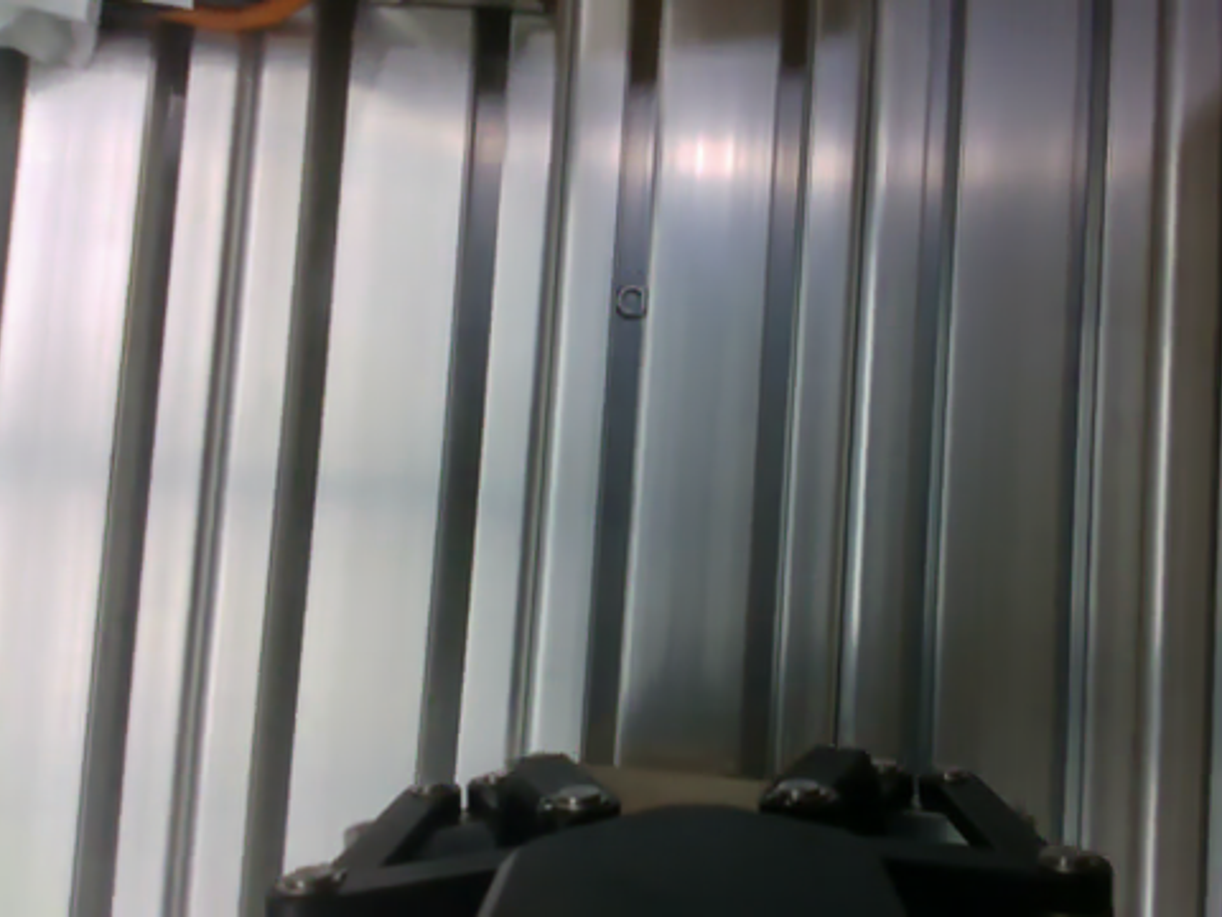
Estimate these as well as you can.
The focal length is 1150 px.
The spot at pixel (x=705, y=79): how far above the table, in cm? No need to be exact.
Its height is 0 centimetres.
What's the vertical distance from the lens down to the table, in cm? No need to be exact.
The camera is at 29 centimetres.
